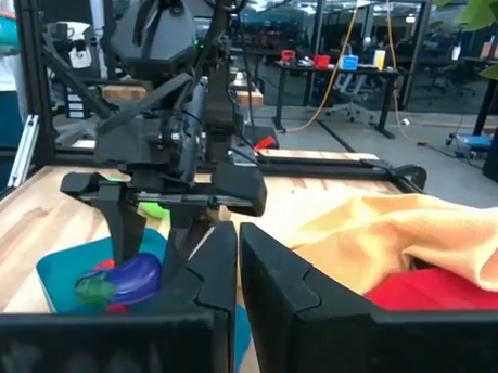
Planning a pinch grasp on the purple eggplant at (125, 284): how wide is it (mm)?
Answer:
29 millimetres
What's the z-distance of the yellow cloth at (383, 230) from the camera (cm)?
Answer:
32.6 centimetres
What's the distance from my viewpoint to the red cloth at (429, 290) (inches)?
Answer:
11.0 inches
